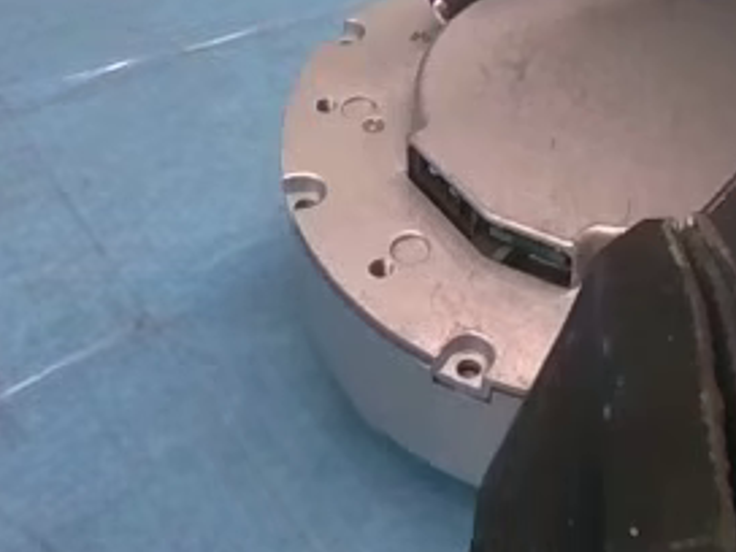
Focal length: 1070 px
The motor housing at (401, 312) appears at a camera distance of 14 cm.
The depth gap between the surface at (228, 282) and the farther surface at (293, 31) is 5 cm.
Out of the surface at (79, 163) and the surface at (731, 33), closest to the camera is the surface at (731, 33).
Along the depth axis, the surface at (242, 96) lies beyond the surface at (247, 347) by 4 cm.
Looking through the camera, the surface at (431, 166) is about 15 cm away.
